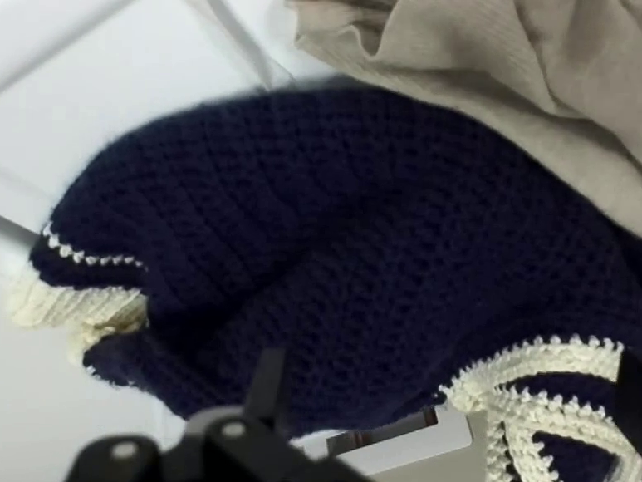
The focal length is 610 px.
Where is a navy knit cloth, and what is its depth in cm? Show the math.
Position in the image: (325, 223)
Opposite edges: (391, 421), (471, 120)
Size in the image = sqrt((471 - 391)^2 + (421 - 120)^2) = 311 px
Real size: about 15.1 cm
Distance = focal length * real size / size in the image = 610 * 15.1 / 311 = 29.6 cm
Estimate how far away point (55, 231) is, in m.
0.31
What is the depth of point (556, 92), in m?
0.25
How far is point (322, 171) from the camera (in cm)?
28.0
